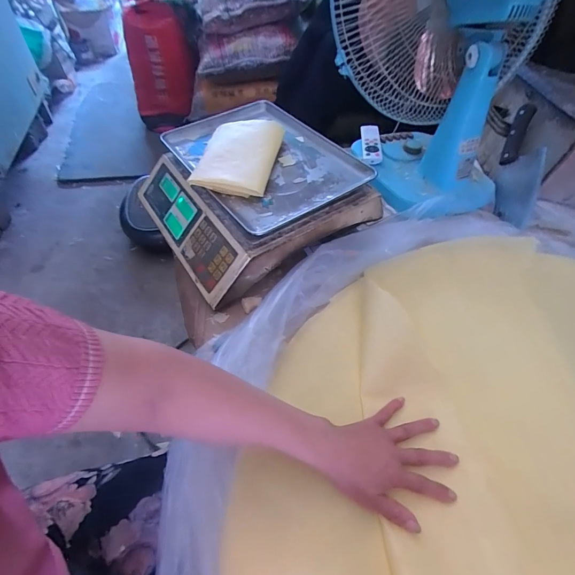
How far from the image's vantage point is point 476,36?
573mm

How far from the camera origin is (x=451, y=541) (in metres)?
0.38

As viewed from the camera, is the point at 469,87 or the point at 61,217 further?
the point at 61,217

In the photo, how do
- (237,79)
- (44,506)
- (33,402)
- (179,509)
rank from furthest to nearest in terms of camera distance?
(237,79)
(44,506)
(179,509)
(33,402)

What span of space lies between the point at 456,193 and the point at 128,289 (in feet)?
3.30

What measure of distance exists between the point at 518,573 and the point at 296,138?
0.67m

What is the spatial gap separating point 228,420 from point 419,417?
25.8 cm

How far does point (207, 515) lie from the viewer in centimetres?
38.1

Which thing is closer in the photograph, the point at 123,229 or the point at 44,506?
the point at 44,506

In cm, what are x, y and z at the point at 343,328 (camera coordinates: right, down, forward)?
(8.3, 6.0, 52.4)

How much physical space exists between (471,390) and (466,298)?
0.15m

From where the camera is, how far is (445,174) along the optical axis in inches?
26.64

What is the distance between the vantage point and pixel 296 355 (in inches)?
19.85

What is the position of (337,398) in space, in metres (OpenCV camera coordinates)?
(0.066, 0.145, 0.466)

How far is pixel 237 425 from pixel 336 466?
0.375 feet

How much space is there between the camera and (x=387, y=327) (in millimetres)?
518

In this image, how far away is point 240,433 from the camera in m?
0.35

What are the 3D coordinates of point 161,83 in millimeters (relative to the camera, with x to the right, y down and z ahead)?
(-557, -899, 1568)

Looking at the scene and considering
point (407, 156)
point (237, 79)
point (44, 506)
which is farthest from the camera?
point (237, 79)

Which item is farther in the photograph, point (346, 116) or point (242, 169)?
point (346, 116)

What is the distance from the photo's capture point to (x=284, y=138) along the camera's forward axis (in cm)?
64.1

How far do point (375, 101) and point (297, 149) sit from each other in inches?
7.35

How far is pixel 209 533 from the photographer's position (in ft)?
1.23
